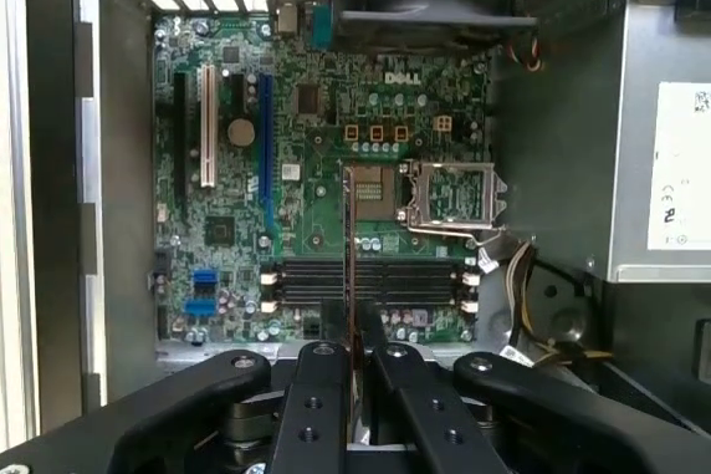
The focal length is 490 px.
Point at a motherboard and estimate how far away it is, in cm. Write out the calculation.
Position in the image: (265, 115)
Opposite edges: (155, 179), (492, 177)
Span in pixels = sqrt((492 - 155)^2 + (179 - 177)^2) = 337 px
Actual span: about 24.5 cm
Distance from the camera = focal length * actual span / span in pixels = 490 * 24.5 / 337 = 35.6 cm
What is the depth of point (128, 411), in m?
0.089
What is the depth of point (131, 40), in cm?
31.8
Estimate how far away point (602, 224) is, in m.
0.237
